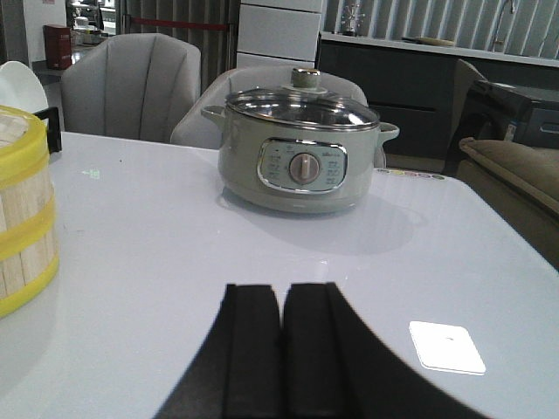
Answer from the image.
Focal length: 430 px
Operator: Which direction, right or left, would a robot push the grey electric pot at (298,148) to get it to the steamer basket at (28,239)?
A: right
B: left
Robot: B
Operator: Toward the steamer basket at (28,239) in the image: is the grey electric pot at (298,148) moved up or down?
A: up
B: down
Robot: B
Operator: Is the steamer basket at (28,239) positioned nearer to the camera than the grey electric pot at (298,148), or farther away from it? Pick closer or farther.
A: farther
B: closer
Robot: B
